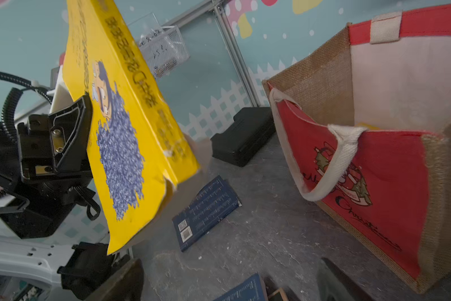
what's the in-plane offset to the canvas bag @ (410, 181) from the tool tip's line
Right 6.0 in and up 0.1 in
With 4.5 in more along my pointing direction, would I still be short of the canvas bag?
No
Looking at the image, how far left or right of the fingertips is the dark blue book @ (215, 202)?
Left 1.8 in
In gripper-forward terms, how far away is the dark blue book @ (215, 202) from the tips?
14.6 in
